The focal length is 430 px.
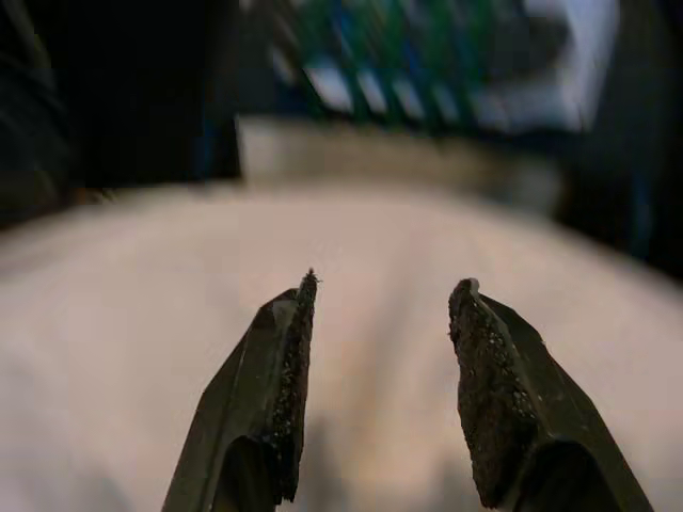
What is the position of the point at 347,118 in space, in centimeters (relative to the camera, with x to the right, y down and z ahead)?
(0.5, -12.3, 39.9)

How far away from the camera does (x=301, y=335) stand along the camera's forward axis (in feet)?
0.286

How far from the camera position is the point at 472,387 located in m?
0.091

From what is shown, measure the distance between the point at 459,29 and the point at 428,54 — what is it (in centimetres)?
3.2

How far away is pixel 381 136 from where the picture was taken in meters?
0.404

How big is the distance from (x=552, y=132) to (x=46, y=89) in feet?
2.801

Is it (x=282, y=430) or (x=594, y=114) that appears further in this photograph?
(x=594, y=114)

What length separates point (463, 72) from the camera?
1.173ft

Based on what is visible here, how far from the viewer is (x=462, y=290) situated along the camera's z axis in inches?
4.16

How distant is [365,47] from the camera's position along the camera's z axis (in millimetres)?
377

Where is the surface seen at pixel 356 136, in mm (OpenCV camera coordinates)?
(14, -111, 415)

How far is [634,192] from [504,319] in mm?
348

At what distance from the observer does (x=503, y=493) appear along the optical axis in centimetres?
7.6

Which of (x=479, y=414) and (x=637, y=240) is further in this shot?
(x=637, y=240)

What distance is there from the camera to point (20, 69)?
0.760 m
